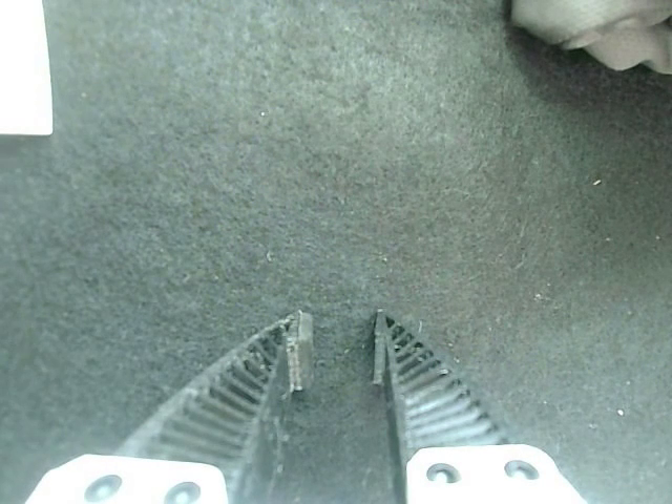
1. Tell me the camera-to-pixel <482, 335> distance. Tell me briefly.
About 5.2 inches.
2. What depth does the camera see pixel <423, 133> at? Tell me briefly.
Somewhere near 5.1 inches.
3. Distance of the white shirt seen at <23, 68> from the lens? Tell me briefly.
Somewhere near 4.6 inches.
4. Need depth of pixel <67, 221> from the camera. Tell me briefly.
Pixel <67, 221> sits about 4.8 inches away.
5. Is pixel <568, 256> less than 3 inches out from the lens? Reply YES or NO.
NO
